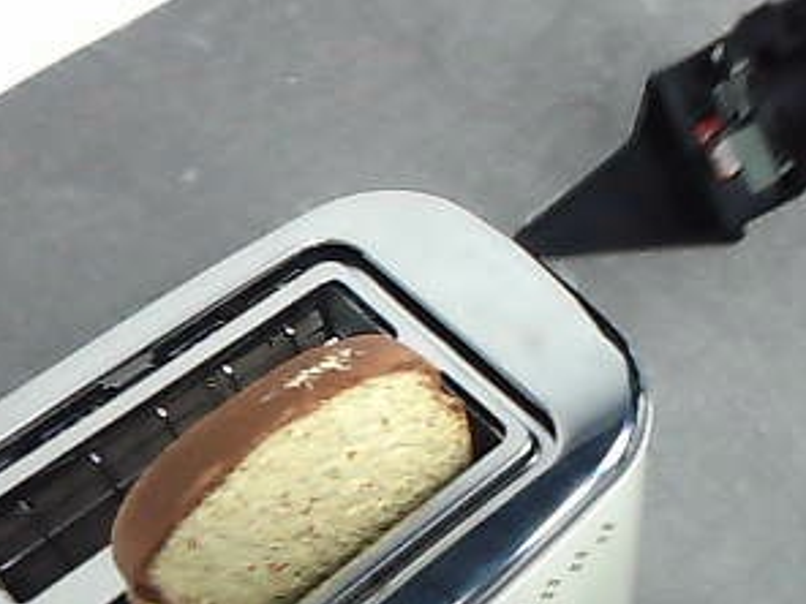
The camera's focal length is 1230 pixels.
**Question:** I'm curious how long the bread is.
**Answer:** 0.103 m

